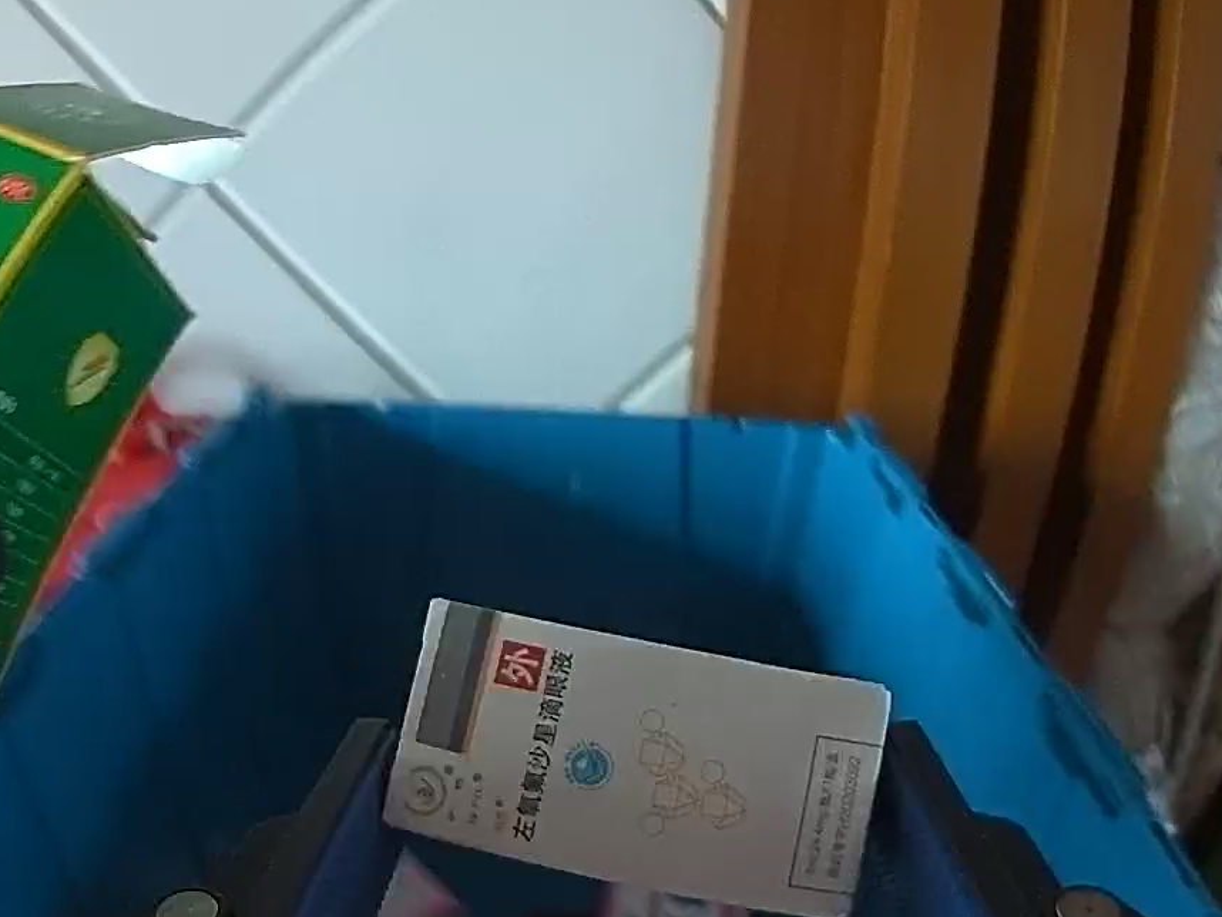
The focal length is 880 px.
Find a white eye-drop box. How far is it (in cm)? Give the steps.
Pixel: (640, 758)
Edge pixels: (613, 883), (659, 644)
Size in pixels = sqrt((659 - 613)**2 + (883 - 644)**2) = 243 px
Physical size ~ 3.1 cm
Distance = focal length * physical size / size in pixels = 880 * 3.1 / 243 = 11.2 cm
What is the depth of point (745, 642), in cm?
60.6
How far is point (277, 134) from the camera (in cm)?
63.1
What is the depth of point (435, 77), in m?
0.64
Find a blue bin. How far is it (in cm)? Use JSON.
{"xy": [312, 558], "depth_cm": 56.2}
